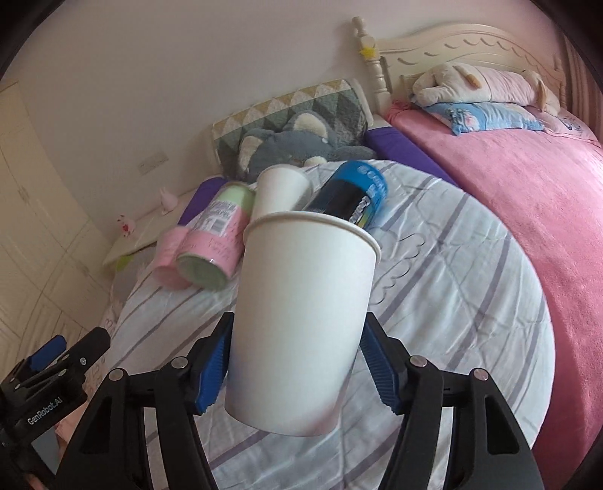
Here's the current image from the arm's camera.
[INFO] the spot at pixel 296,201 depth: 25 cm
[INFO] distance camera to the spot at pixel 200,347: 8 cm
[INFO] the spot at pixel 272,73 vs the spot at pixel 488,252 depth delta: 66 cm
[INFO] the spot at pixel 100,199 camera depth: 125 cm
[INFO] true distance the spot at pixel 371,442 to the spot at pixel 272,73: 122 cm
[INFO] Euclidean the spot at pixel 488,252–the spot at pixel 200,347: 24 cm
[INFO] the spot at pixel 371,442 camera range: 11 cm
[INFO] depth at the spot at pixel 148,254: 99 cm
